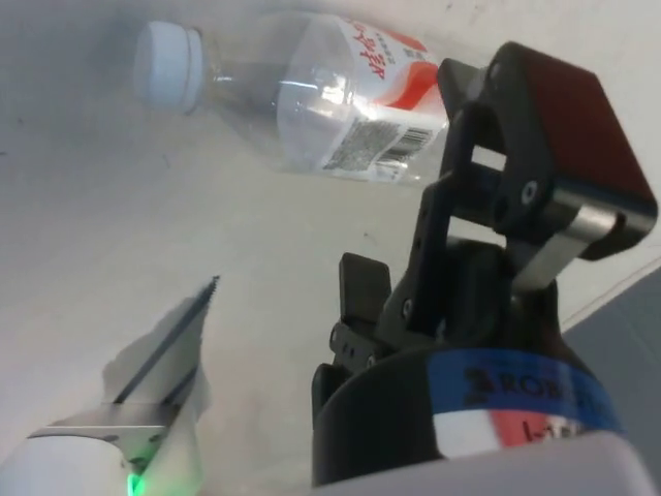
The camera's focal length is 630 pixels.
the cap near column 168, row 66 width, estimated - 0.027 metres
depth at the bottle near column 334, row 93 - 0.251 metres
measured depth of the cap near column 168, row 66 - 0.233 metres
